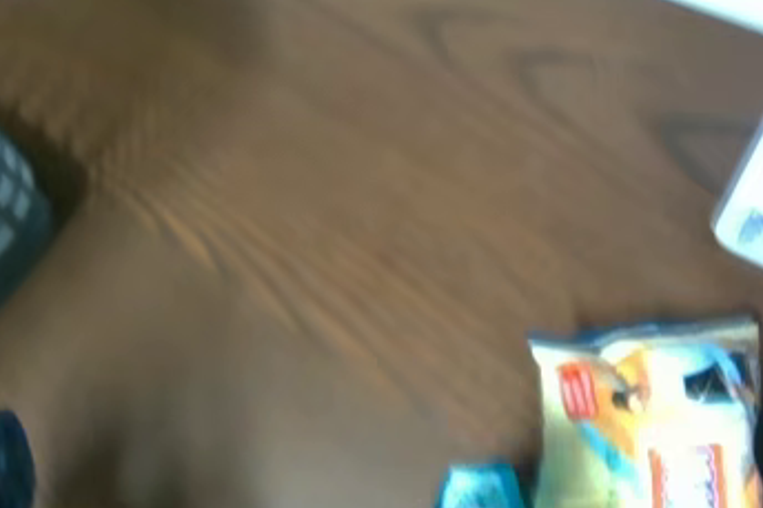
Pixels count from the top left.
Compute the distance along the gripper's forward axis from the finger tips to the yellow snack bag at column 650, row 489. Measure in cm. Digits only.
19.7

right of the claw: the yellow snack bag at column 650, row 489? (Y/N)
Y

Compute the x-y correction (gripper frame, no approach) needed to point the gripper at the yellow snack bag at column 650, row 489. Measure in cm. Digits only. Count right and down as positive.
14.2, 22.1

